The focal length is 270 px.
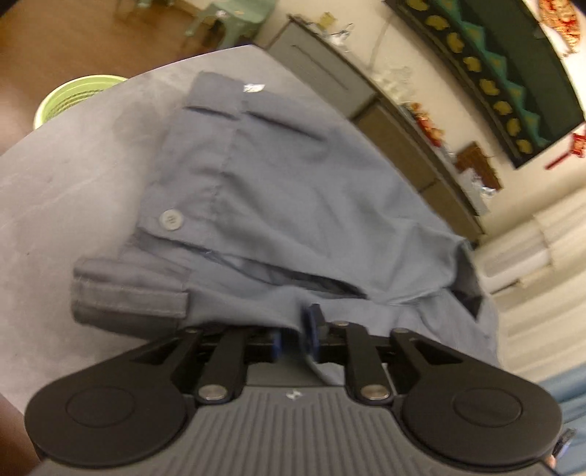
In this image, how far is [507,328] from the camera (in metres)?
1.590

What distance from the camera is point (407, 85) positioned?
1273mm

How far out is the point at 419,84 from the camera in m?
1.408

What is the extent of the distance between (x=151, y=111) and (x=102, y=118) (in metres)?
0.052

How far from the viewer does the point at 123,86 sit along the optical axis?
201mm

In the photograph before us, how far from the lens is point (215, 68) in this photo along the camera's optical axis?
311mm

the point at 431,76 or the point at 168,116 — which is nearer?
the point at 168,116

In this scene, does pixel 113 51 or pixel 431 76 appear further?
pixel 431 76

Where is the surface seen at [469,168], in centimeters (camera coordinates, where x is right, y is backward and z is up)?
(111.9, -146.1, 49.8)

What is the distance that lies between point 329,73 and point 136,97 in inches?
52.93

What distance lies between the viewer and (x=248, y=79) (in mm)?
351

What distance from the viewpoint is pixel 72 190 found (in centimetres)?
14.1

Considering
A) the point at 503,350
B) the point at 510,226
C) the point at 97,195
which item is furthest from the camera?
the point at 510,226

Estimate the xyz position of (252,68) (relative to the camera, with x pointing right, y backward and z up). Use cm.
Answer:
(-7.1, -37.6, 29.1)

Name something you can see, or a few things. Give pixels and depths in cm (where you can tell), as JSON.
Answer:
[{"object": "grey marble table", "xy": [73, 164], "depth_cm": 14.6}, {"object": "green basket", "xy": [73, 97]}, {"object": "grey button", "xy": [171, 219]}]

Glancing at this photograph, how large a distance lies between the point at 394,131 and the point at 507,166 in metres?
1.052

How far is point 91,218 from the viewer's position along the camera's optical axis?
14.6cm

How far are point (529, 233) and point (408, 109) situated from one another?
130.3cm
